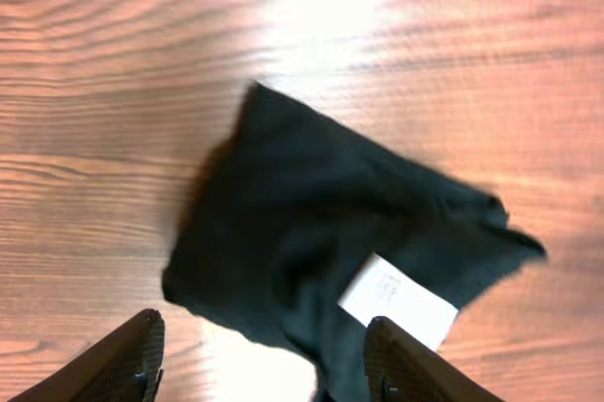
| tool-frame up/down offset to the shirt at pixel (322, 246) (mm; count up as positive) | -69 |
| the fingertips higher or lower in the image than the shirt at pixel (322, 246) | lower |
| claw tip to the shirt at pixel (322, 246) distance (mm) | 168 |
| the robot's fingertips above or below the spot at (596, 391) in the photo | above |
